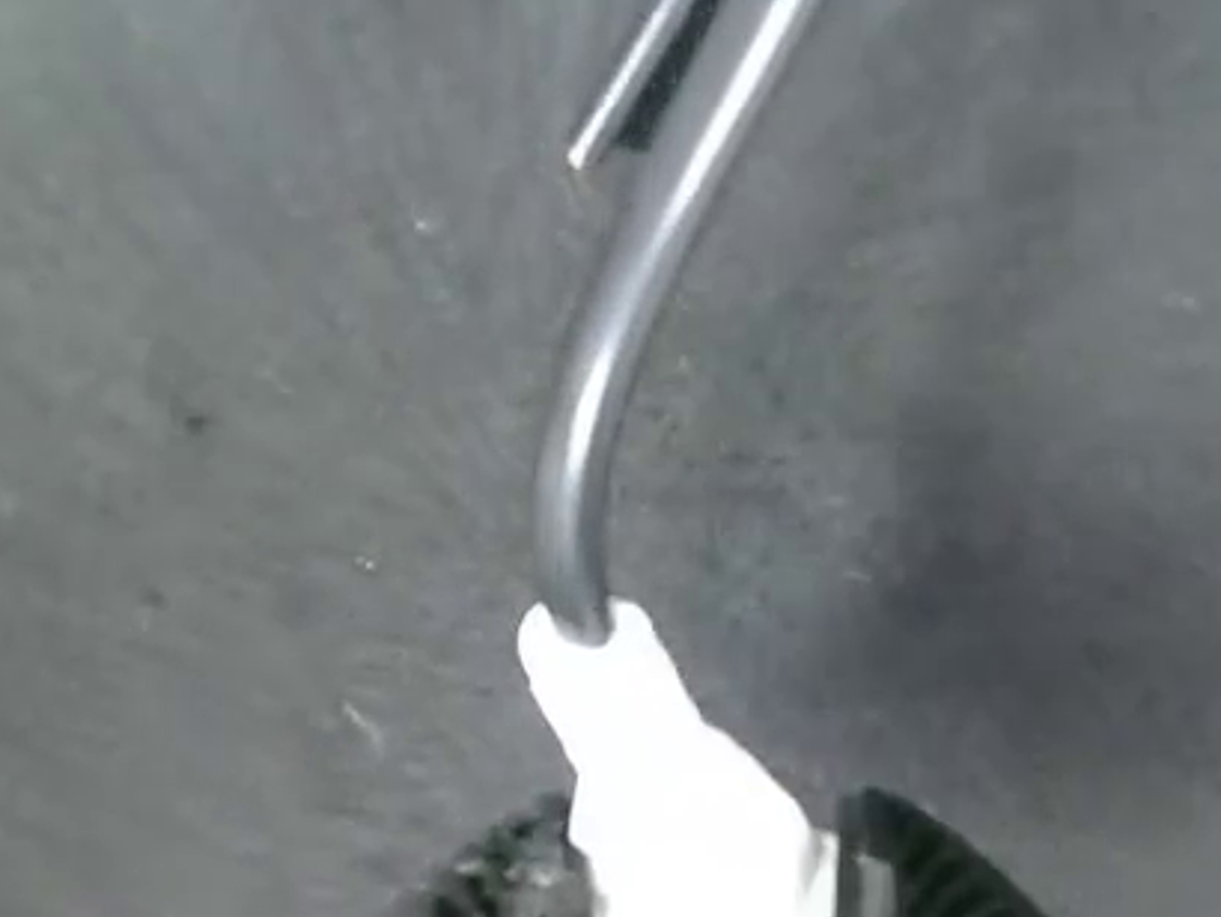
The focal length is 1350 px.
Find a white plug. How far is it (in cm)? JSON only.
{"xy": [713, 873], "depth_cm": 12.3}
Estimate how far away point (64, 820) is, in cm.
17.1
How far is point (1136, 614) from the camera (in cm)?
13.9
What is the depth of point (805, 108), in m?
0.114
